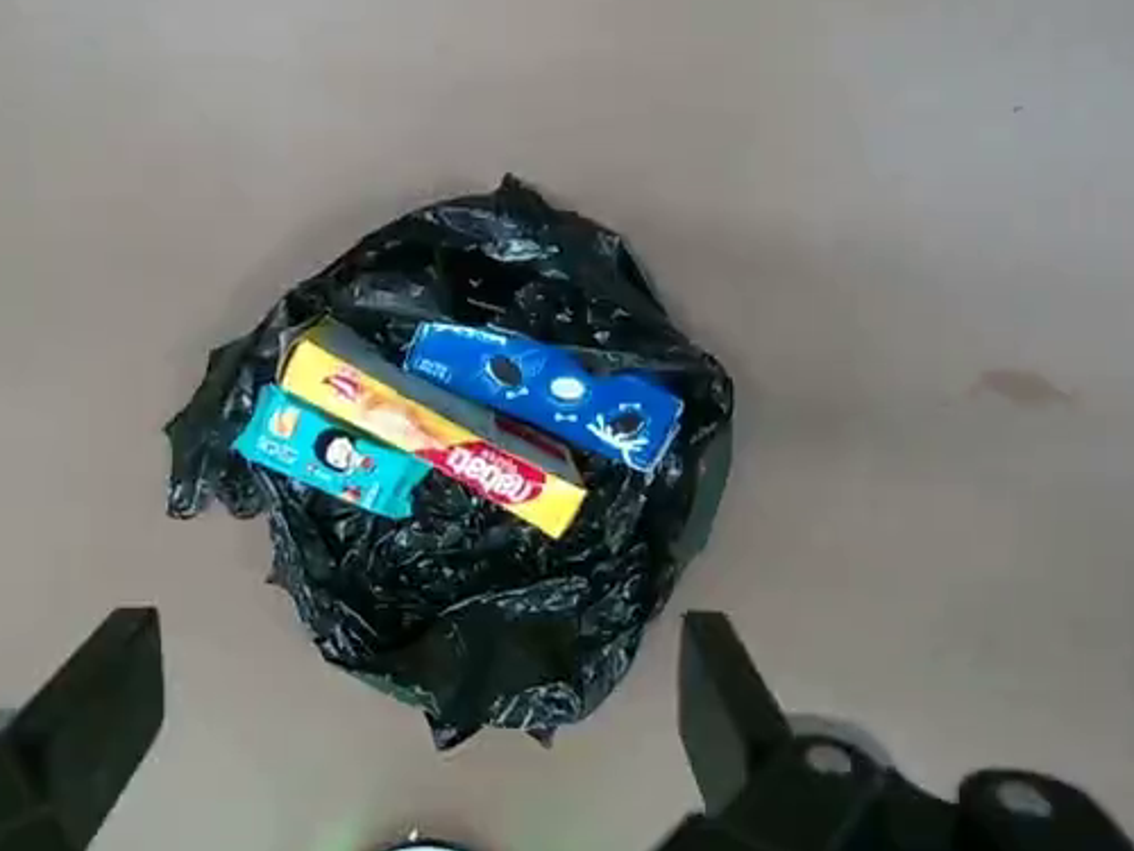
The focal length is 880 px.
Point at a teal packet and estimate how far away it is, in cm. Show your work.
Location: (291, 439)
Edge pixels: (252, 418), (408, 496)
Apparent span = √((408 − 252)² + (496 − 418)²) = 174 px
Actual span ≈ 11.9 cm
Distance from the camera = focal length × actual span / apparent span = 880 × 11.9 / 174 = 60.2 cm
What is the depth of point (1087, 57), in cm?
56.0
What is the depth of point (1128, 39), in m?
0.557
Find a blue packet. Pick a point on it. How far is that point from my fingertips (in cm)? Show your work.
Where the fingertips would meet: at (426, 625), depth ≈ 15.6 cm
Blue packet: at (622, 416), depth ≈ 56.1 cm
Forward = object depth − fingertip depth = 56.1 − 15.6 = 40.5 cm
Right of the fingertips ≈ 10.3 cm
Down from the fingertips ≈ -0.2 cm
Distance = √(forward² + right² + down²) = √(40.5² + 10.3² + (-0.2)²) = 41.8 cm
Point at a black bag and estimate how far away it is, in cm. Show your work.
Location: (486, 620)
Edge pixels: (300, 286), (652, 614)
Apparent span = √((652 − 300)² + (614 − 286)²) = 481 px
Actual span ≈ 32.7 cm
Distance from the camera = focal length × actual span / apparent span = 880 × 32.7 / 481 = 59.8 cm
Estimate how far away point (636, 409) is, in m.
0.560
